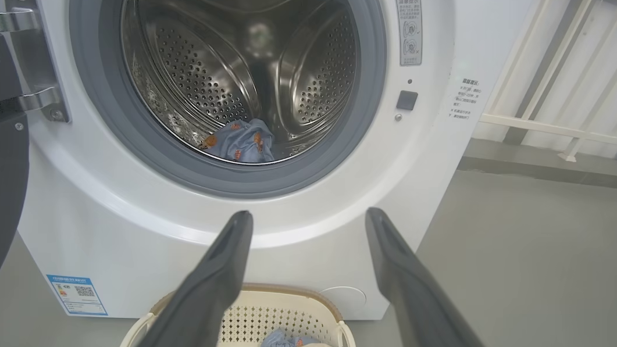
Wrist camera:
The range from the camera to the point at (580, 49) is 106.6 cm.
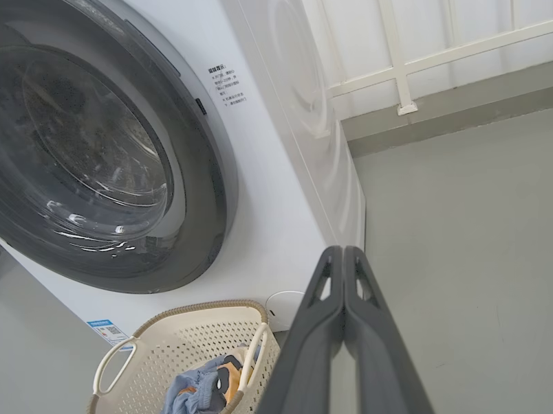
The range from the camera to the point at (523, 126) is 88.4 cm.
